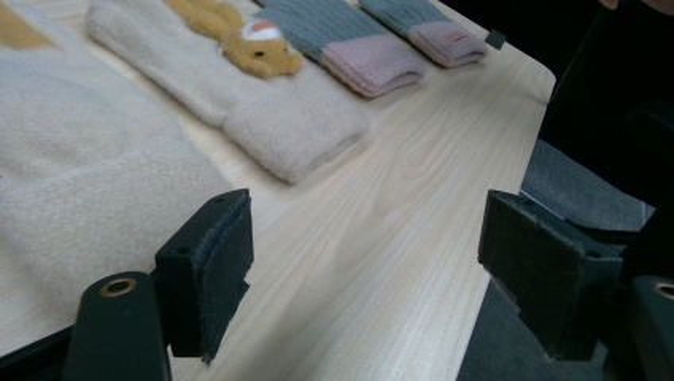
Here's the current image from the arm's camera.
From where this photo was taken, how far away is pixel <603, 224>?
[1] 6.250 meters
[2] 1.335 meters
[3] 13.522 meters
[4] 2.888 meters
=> [2]
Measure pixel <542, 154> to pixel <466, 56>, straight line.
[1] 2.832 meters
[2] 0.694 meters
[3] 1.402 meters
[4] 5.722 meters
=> [3]
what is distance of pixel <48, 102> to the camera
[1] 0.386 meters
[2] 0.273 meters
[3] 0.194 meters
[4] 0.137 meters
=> [4]
